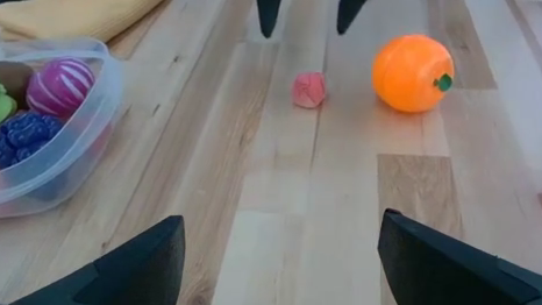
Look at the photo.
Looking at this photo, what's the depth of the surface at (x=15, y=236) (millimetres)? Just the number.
246
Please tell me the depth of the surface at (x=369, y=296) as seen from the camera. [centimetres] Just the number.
20.3
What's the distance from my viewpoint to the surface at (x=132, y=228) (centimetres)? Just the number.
24.4
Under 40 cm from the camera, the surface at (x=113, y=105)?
yes
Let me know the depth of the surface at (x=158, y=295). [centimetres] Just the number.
8.1
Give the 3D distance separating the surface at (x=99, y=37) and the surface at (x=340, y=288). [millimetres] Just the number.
365
